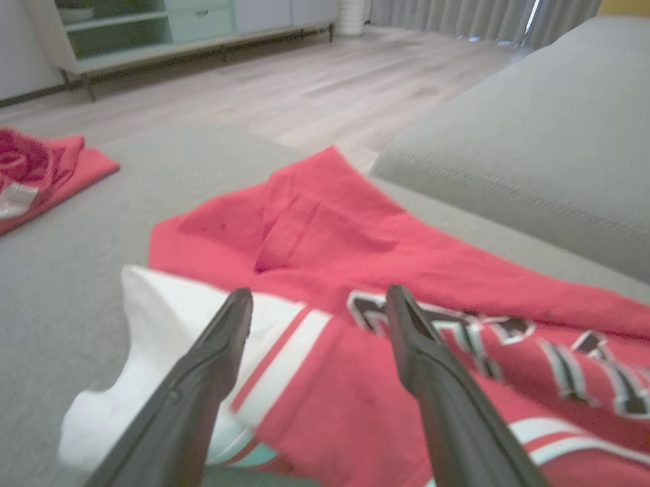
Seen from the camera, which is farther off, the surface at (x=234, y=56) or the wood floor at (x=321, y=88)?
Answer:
Of the pair the surface at (x=234, y=56) and the wood floor at (x=321, y=88), the one farther out is the surface at (x=234, y=56).
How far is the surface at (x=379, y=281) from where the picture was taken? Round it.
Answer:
The range from the camera to the surface at (x=379, y=281) is 0.2 metres.
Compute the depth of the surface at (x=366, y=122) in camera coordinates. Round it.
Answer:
The surface at (x=366, y=122) is at a depth of 1.5 metres.
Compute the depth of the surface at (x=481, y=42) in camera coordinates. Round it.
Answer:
As far as I can tell, the surface at (x=481, y=42) is 3.0 metres from the camera.
